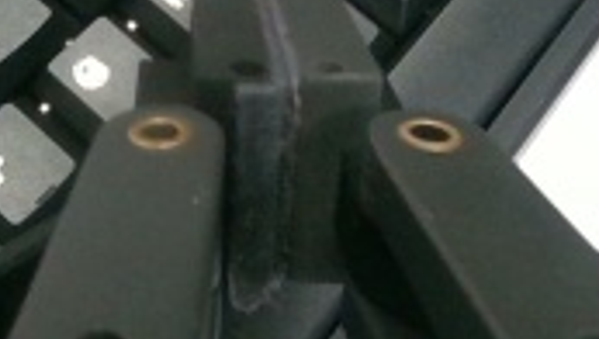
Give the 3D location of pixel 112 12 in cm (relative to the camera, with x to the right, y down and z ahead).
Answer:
(-2.9, -2.5, 11.4)

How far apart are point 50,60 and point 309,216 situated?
0.168 feet

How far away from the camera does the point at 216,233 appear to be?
0.064 m

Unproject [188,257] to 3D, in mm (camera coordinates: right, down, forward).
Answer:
(-9, 7, 60)

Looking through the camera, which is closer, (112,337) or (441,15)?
(112,337)

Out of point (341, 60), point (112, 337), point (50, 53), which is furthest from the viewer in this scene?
point (50, 53)

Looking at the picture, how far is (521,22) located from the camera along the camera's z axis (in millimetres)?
126

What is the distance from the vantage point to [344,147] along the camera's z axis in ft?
0.267

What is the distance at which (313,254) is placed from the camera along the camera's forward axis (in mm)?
87

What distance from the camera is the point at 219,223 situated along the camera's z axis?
0.219 feet

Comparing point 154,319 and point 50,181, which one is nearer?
point 154,319

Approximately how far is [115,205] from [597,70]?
0.113 meters

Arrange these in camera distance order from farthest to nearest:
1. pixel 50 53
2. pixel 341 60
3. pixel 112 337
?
pixel 50 53 > pixel 341 60 > pixel 112 337

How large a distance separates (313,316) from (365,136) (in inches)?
1.47

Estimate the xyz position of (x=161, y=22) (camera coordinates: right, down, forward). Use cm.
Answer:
(-2.1, -2.2, 11.1)

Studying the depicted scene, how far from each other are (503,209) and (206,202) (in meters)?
0.026

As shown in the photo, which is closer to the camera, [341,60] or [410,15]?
[341,60]

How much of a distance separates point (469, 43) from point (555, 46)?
0.017 metres

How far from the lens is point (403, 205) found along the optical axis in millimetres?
69

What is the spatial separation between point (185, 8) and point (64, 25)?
19 mm

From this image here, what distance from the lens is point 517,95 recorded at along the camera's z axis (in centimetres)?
12.7

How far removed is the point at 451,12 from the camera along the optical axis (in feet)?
0.407

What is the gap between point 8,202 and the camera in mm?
99
